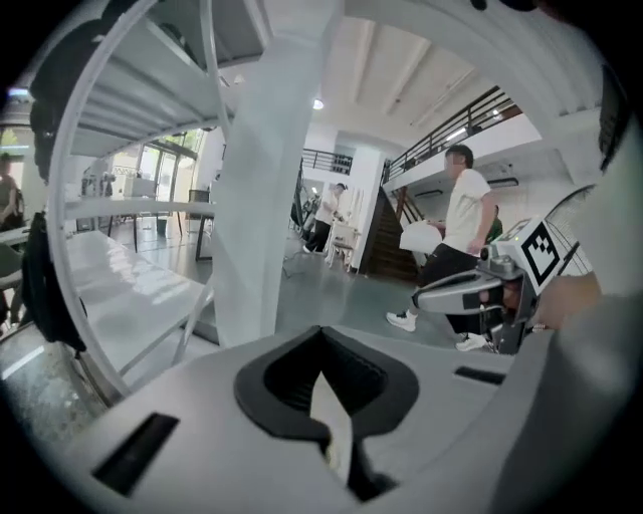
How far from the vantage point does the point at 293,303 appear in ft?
4.349

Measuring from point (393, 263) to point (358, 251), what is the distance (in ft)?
3.096

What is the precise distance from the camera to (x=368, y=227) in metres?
2.404

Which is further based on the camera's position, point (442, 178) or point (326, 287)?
point (442, 178)

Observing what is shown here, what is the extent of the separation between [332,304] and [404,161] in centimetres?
563.9

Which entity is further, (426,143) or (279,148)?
(426,143)

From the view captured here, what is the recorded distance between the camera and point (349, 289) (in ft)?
6.144

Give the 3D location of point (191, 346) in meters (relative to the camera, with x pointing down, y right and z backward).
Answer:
(0.582, -0.794, -0.672)

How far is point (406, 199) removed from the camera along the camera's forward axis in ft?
14.172

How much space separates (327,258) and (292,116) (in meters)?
2.576

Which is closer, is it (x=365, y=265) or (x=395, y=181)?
(x=365, y=265)

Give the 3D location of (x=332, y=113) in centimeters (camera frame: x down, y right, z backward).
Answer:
(-559.9, 48.0, -479.9)

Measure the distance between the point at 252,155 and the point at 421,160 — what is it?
488.5cm

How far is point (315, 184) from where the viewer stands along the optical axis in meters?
5.892

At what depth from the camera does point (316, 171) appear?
568.1 cm

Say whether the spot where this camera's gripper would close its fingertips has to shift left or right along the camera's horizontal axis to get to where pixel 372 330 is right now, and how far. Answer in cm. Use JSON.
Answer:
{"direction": "right", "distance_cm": 42.7}

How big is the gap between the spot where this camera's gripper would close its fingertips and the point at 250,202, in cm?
45.6

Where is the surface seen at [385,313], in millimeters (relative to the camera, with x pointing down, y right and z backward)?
(642, 683, -1452)

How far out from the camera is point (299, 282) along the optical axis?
177.3cm

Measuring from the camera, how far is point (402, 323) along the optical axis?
1.300m

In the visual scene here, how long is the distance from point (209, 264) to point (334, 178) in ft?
17.948

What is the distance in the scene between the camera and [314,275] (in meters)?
2.097

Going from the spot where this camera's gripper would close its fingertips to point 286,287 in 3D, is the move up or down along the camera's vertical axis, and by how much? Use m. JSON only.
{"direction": "down", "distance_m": 0.326}

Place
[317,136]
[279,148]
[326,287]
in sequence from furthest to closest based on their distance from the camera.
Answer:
[317,136]
[326,287]
[279,148]

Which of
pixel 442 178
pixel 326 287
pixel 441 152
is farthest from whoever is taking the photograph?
pixel 442 178

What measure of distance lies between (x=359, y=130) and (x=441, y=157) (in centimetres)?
411.1

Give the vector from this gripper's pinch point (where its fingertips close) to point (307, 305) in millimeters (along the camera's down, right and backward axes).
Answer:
(434, -120, -1232)
